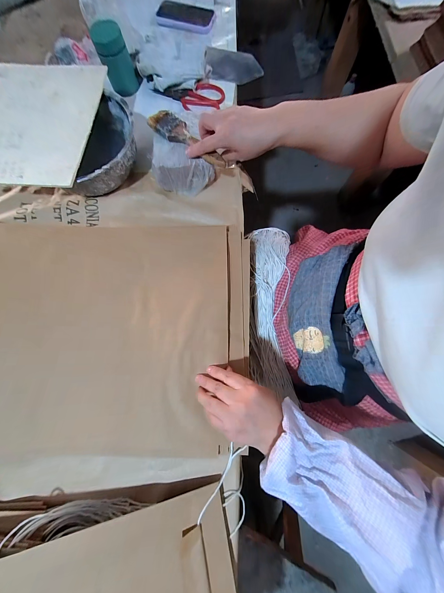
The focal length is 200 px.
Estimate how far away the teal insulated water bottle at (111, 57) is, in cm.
44.9
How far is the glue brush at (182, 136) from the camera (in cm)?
35.7
